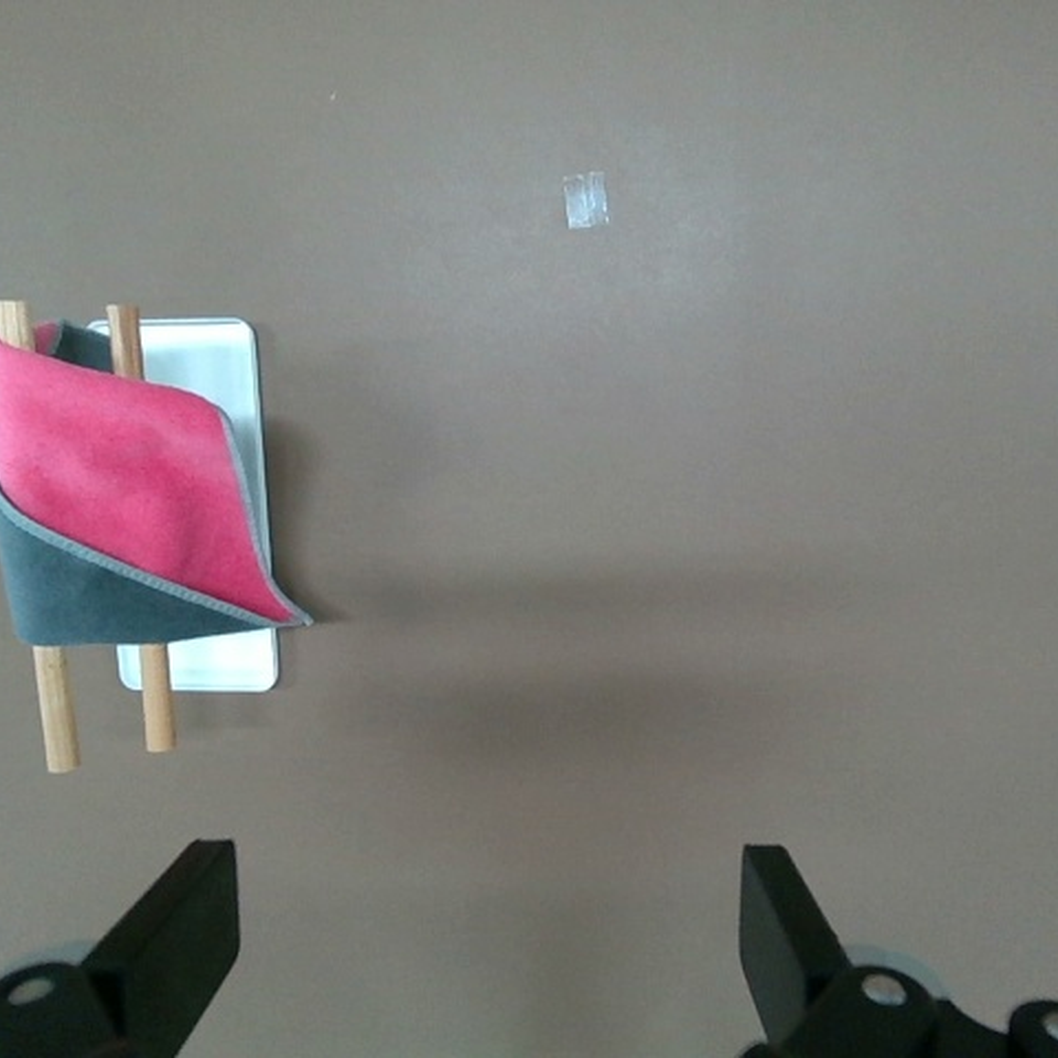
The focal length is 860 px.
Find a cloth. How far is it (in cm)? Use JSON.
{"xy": [126, 527], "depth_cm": 43.8}
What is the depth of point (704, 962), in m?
0.59
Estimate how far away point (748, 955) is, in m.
0.14
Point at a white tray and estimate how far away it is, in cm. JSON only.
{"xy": [203, 358], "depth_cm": 53.0}
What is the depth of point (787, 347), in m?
0.52
